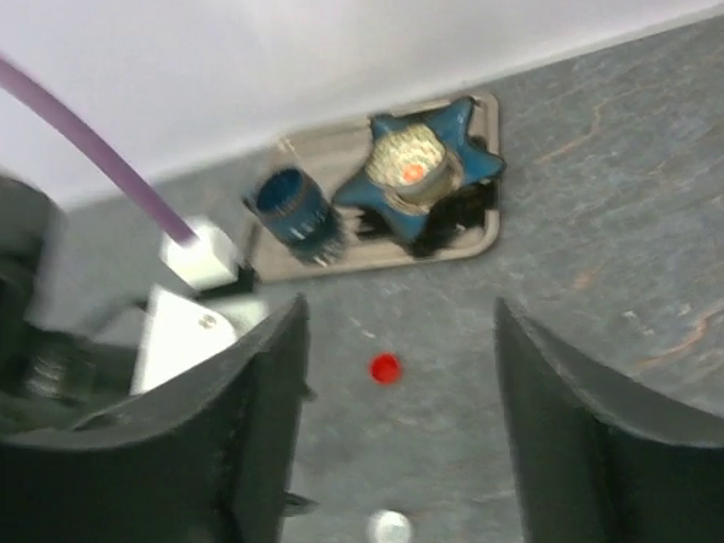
Query: Must the end effector translate rightward to align with the white cap at x=390, y=529?
A) No B) Yes
Result: A)
Query: If we only count the gripper's forward direction, how far is the white cap at x=390, y=529 from the fingertips?
A) 7.3 inches B) 4.5 inches C) 1.7 inches D) 2.7 inches
Result: C)
